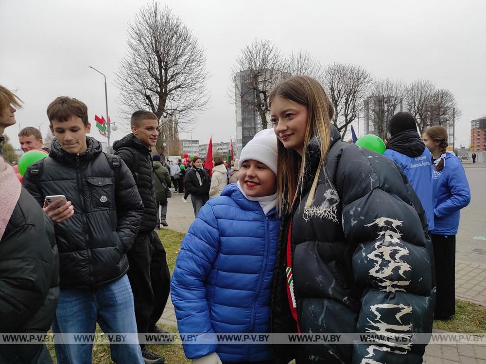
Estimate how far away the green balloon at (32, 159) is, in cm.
342.6
